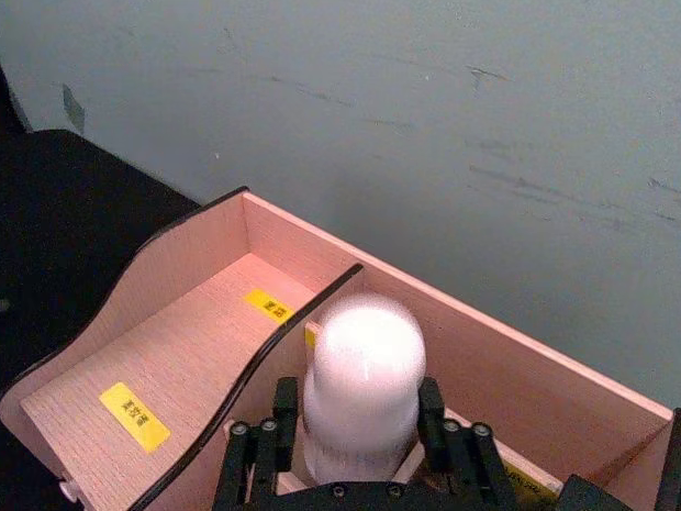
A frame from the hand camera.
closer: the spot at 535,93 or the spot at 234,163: spot at 535,93
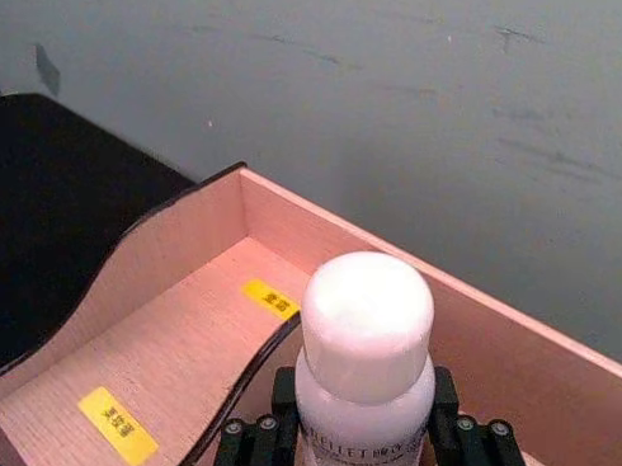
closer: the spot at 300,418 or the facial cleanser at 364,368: facial cleanser at 364,368
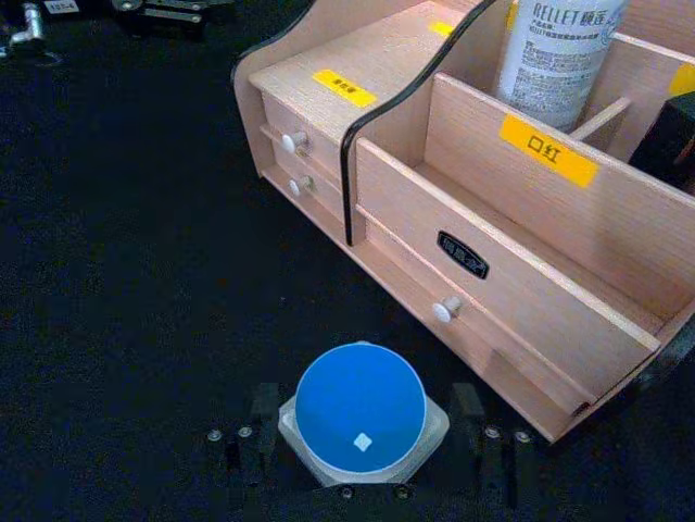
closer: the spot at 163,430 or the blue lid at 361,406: blue lid at 361,406
